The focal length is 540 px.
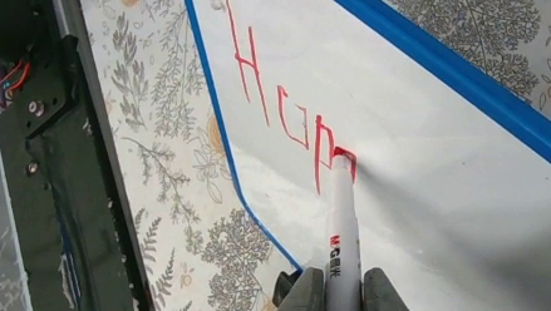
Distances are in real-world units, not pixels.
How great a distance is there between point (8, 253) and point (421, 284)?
45.5cm

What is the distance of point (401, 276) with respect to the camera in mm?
206

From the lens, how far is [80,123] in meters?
0.51

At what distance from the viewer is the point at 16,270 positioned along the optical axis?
1.714 ft

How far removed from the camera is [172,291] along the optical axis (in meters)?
0.41

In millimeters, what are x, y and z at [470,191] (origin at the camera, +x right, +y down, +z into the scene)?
(51, 9, 137)

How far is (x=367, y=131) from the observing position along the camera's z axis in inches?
6.57

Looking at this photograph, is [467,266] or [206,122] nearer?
[467,266]

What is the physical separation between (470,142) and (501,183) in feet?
0.04

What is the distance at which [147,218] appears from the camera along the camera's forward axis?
44.0 cm

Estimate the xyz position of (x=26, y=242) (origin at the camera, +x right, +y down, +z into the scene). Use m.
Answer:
(-0.223, 0.081, 0.519)

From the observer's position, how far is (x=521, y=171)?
116mm

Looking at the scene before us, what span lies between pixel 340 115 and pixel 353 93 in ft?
0.05

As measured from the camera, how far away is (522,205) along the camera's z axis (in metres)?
0.12

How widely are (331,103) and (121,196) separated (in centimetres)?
33.6

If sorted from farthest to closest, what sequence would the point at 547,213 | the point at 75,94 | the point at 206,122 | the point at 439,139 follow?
the point at 75,94 → the point at 206,122 → the point at 439,139 → the point at 547,213

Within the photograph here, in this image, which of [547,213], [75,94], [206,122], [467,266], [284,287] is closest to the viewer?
[547,213]

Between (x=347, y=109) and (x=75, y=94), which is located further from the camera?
(x=75, y=94)

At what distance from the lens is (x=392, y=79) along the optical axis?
0.466ft

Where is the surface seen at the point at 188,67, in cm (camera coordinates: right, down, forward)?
(-6.5, -6.8, 44.5)

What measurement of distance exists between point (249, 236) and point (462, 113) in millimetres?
272

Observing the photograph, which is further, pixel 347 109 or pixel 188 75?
pixel 188 75

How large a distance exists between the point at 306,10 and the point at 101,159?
1.192 ft
